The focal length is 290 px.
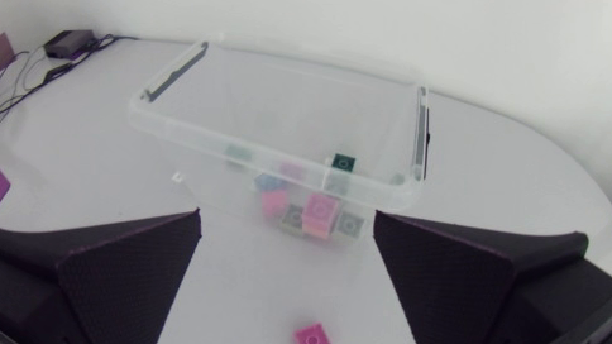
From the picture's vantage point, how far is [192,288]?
30.6 centimetres

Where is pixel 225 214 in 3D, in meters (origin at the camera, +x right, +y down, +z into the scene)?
(-0.106, 0.058, 0.372)

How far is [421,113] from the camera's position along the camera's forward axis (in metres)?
0.264

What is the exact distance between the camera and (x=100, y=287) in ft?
0.145

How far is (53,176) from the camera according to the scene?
383 millimetres

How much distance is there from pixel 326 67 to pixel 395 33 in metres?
0.276

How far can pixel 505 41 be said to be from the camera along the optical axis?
0.421m

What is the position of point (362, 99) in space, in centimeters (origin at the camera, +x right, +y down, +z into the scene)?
(6.7, -8.4, 32.6)

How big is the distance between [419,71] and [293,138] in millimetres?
321

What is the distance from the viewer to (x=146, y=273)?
0.062 m

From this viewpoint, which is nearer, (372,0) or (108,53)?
(372,0)

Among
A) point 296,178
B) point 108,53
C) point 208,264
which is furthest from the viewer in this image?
point 108,53

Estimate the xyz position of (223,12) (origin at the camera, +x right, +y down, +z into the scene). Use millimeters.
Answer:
(-189, -366, 569)

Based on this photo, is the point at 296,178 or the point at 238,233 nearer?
the point at 296,178

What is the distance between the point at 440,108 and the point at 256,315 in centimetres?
50.0

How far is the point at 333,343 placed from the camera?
278 millimetres

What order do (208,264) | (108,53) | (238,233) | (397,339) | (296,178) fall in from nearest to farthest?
(296,178)
(397,339)
(208,264)
(238,233)
(108,53)

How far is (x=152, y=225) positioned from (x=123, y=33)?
3.047 feet

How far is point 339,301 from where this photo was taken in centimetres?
30.9

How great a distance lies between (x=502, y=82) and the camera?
19.29 inches

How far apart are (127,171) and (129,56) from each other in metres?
0.438

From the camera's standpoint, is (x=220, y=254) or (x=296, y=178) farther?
(x=220, y=254)

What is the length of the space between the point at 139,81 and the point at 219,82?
1.120ft
